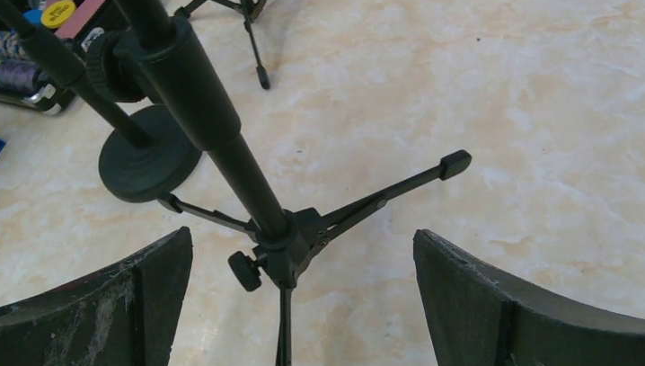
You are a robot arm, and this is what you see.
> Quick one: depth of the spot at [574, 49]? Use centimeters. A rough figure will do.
33 centimeters.
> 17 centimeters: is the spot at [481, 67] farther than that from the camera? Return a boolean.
True
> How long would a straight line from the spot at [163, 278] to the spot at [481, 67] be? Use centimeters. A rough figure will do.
33 centimeters.
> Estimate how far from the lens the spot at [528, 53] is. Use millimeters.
343 millimeters.
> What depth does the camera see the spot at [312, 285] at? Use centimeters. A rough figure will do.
28 centimeters.
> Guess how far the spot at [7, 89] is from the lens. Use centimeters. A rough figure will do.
45 centimeters.
